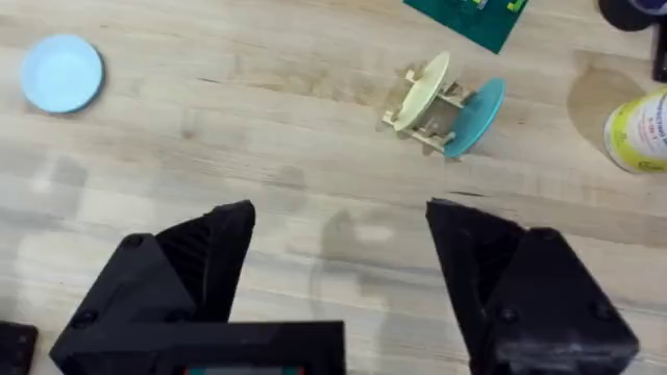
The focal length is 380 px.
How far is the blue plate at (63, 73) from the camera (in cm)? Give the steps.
Real span: about 11.8 cm
Edges: (62, 34), (62, 113)
Apparent span = 113 - 34 = 79 px
Depth = focal length * real span / apparent span = 380 * 11.8 / 79 = 56.8 cm
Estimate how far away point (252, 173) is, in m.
0.540
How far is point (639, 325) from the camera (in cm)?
52.1
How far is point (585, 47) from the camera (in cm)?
56.3
